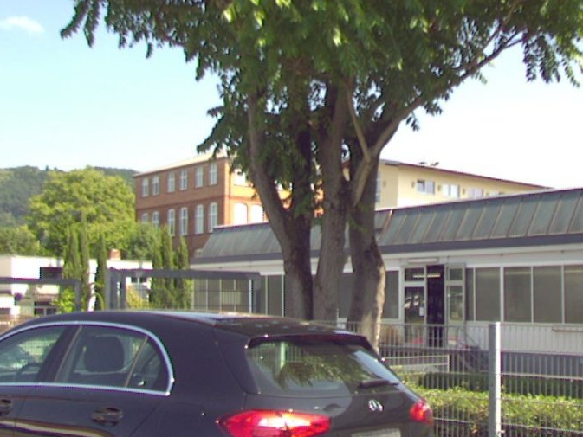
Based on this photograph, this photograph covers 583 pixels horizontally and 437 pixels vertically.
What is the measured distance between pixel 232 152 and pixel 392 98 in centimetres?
278

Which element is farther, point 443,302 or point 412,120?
point 443,302

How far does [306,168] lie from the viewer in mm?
11494

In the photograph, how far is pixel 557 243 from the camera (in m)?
30.1

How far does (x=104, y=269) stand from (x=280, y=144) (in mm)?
60382

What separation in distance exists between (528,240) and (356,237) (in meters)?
20.5

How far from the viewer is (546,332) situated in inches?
1166

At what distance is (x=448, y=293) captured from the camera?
108ft

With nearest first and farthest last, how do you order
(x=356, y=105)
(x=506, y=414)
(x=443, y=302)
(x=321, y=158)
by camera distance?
(x=506, y=414), (x=356, y=105), (x=321, y=158), (x=443, y=302)

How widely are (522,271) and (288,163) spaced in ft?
69.0

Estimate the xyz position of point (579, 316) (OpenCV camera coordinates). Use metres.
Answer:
(9.67, 3.19, 28.66)

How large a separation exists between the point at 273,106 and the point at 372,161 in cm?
157

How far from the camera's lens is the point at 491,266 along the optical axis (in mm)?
31373

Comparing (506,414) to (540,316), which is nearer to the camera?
(506,414)

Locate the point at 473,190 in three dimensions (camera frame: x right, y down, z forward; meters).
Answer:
(16.38, -2.38, 77.36)

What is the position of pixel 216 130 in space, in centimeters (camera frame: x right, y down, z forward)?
(-104, -120, 1226)

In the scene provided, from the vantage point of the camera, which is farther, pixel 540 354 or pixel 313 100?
pixel 540 354

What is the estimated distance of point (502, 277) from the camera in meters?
31.1

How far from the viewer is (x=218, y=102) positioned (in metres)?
11.5

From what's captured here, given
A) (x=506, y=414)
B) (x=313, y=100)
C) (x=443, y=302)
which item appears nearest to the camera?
(x=506, y=414)

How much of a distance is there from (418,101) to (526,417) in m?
3.76

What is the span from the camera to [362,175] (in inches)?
478

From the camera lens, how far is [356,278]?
38.9 feet
